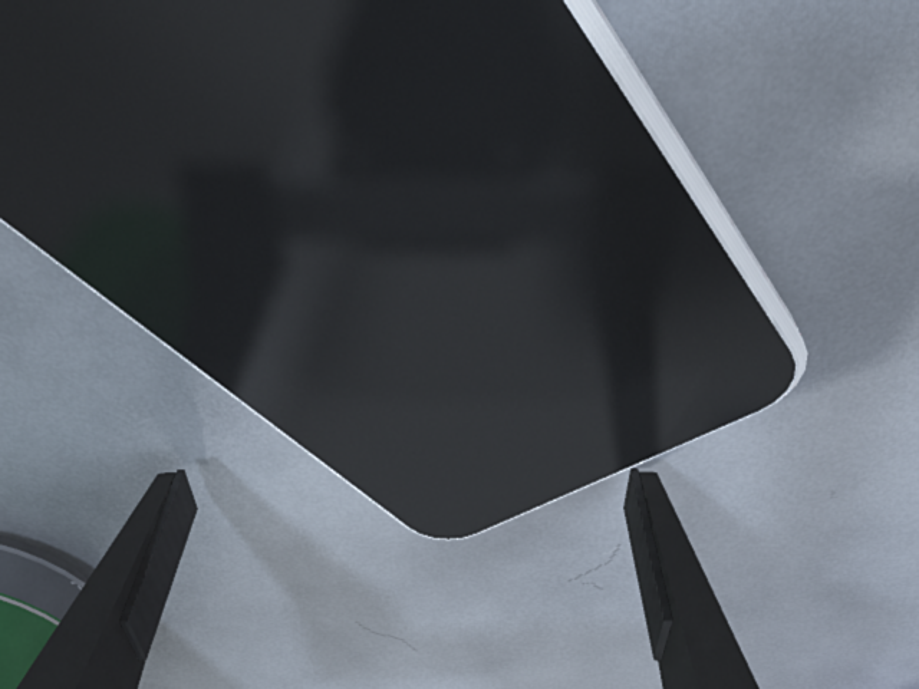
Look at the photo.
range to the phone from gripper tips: 51 mm
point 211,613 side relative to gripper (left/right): Left
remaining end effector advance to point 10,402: 7 mm
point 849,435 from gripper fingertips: 72 mm
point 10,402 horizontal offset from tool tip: Left: 64 mm
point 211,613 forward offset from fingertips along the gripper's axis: 9 mm
